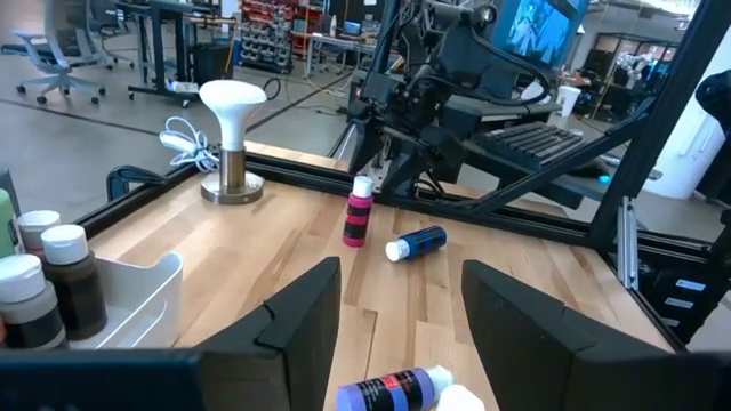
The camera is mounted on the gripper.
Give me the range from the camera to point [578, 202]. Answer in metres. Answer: Roughly 0.788 m.
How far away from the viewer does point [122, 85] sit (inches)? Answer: Approximately 155.6 in.
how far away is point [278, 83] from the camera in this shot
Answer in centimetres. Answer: It's about 488.9 cm away.
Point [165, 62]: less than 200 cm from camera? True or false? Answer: false
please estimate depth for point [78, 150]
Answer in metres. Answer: I'd say 2.511 m.
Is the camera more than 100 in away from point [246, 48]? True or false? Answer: true
